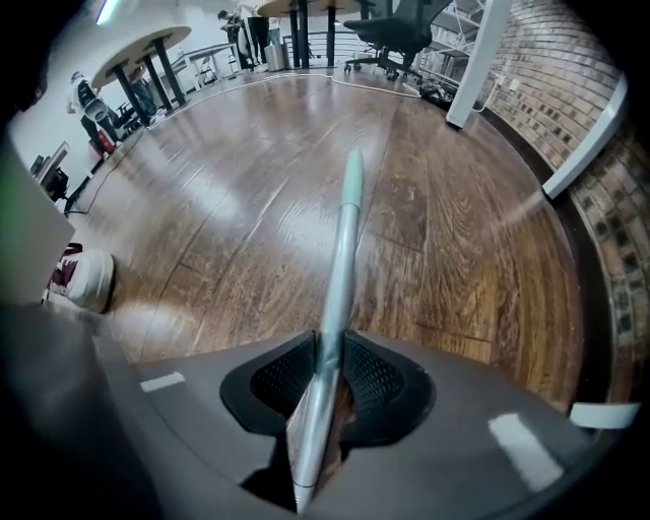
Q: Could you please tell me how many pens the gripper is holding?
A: The gripper is holding one pen.
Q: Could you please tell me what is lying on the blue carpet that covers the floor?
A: The floor isn't covered in blue carpet; it is brown and looks like wood.
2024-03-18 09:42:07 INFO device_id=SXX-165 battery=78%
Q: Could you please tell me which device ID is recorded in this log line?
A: The device ID recorded in the log line is SXX-165.
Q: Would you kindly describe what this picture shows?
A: A wide-angle view from a gripper shows a slim silver pen-like object with a pale green end held between two black fingers above a brown wooden floor, with tables, an office chair, people and a brick wall in the background.
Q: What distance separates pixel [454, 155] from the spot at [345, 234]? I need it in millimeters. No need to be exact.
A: 302
